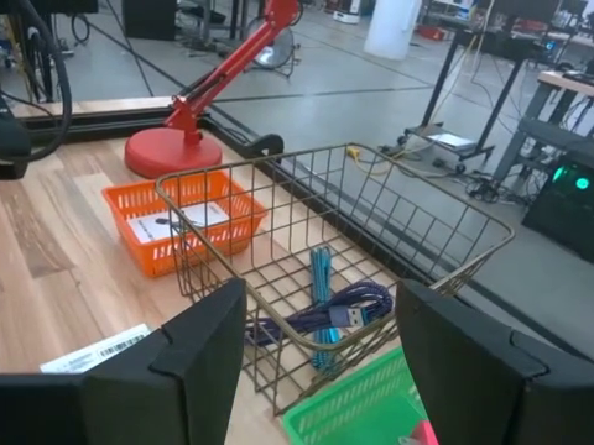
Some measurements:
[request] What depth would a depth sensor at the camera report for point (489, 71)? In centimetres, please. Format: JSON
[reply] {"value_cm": 397}
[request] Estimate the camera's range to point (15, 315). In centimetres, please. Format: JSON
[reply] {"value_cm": 34}
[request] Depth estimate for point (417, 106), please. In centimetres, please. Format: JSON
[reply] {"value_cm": 419}
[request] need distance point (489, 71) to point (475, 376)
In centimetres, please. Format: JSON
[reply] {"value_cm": 457}
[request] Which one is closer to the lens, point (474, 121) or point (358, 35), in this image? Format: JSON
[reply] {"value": "point (474, 121)"}
